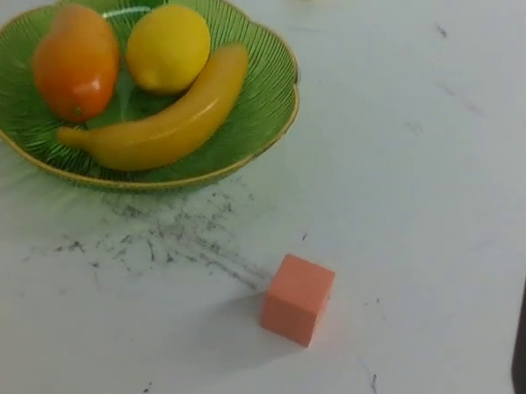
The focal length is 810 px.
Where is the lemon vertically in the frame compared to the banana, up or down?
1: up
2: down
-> 1
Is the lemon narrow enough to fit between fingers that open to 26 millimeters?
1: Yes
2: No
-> 2
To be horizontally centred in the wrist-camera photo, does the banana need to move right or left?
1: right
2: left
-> 1
